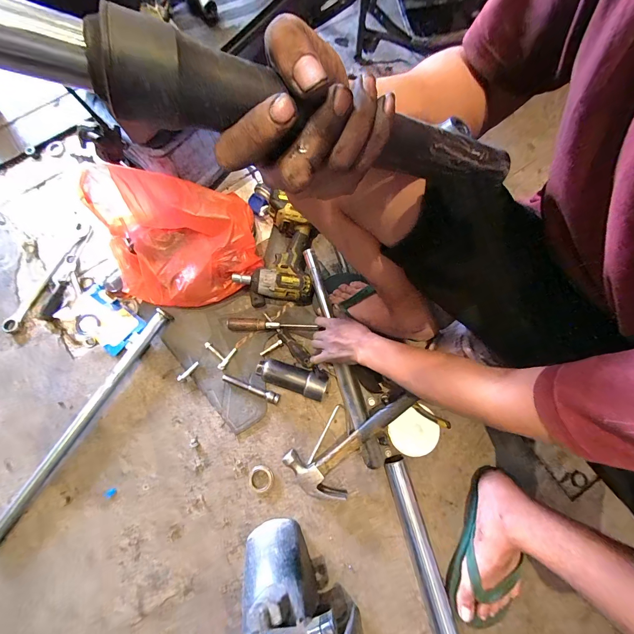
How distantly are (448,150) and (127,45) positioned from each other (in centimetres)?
20.2

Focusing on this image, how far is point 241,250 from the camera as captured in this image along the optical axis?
0.611 metres

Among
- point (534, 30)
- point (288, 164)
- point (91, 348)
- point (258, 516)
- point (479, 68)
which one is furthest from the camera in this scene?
point (91, 348)

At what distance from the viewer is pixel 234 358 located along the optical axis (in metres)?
0.648

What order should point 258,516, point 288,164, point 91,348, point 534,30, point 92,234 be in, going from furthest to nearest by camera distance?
1. point 92,234
2. point 91,348
3. point 258,516
4. point 534,30
5. point 288,164

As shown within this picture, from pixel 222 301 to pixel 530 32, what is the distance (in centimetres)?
61.6

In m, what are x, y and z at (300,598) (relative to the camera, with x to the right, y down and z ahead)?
(-0.026, 0.430, 0.457)

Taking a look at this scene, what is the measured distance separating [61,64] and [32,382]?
772 millimetres

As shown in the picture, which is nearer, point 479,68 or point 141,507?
point 479,68

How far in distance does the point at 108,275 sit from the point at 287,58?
726 mm

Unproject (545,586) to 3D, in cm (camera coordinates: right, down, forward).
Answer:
(41.6, 49.0, 54.5)

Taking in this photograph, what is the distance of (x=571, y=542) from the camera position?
1.300ft

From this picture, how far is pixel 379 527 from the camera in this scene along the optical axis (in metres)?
0.576

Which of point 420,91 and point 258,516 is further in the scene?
point 258,516

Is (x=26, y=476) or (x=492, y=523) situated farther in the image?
(x=26, y=476)

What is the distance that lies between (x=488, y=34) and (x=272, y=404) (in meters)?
0.620

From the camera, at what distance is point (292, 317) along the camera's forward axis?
2.209 ft

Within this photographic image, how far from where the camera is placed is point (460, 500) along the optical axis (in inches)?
22.96

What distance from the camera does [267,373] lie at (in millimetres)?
602

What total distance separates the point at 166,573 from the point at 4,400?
0.499 metres

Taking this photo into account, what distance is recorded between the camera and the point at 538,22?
9.55 inches

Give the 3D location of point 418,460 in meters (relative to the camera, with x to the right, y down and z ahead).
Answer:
(0.204, 0.289, 0.602)

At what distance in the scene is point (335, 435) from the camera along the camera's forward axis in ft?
2.018
